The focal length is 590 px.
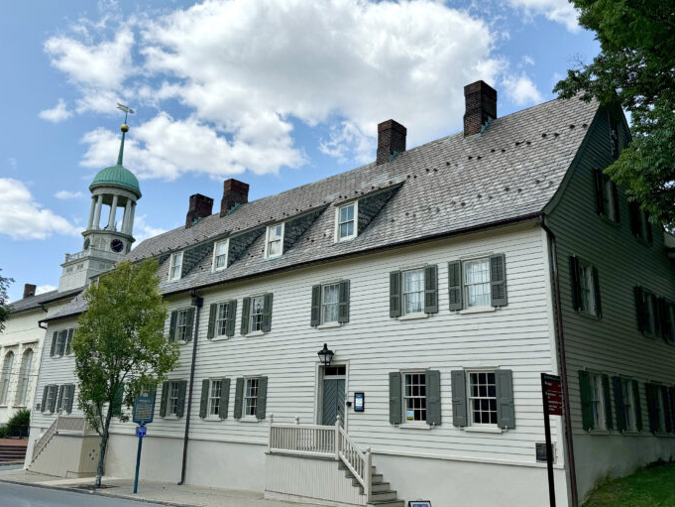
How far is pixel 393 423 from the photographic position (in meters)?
15.2

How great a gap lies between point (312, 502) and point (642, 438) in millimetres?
9019

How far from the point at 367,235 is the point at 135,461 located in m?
13.6

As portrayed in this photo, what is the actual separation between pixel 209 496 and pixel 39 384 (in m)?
17.0

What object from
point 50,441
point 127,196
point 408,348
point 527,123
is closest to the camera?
point 408,348

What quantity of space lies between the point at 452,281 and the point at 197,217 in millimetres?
20966

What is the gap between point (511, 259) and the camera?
14.1 meters

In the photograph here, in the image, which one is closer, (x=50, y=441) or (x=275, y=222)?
(x=275, y=222)

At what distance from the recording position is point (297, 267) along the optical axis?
19.1 metres

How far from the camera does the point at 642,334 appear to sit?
671 inches

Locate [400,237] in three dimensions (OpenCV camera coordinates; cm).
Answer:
(180, -45, 1655)

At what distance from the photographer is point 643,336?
1711 centimetres

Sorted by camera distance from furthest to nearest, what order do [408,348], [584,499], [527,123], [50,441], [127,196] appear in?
[127,196] → [50,441] → [527,123] → [408,348] → [584,499]

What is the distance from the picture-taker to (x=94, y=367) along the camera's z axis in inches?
821

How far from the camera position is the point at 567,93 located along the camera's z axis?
607 inches

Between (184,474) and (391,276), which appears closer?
(391,276)

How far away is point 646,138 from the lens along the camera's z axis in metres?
13.1

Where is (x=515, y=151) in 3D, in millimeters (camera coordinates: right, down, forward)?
(5285, -3024, 17250)

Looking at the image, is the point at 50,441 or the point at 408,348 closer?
the point at 408,348

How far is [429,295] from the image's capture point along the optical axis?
50.4 feet

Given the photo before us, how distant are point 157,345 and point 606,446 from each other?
14718 mm

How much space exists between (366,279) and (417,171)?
5.22 meters

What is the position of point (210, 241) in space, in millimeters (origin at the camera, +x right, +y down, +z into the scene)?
(-5661, -531, 26351)
